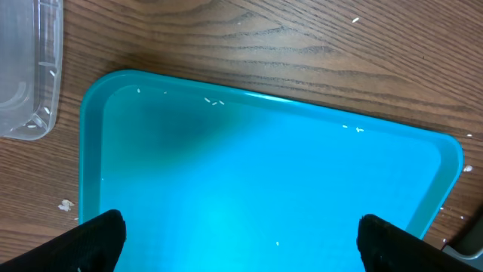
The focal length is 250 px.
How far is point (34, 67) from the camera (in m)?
0.212
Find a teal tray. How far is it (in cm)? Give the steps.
Location: (242, 174)
Endpoints: (79, 171), (460, 171)
Size in the image = 460 - 79 = 381 px
Actual size ~ 41.8 cm
Depth = focal length * actual size / size in the image = 250 * 41.8 / 381 = 27.4 cm
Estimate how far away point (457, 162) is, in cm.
28.2
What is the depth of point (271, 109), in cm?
24.9
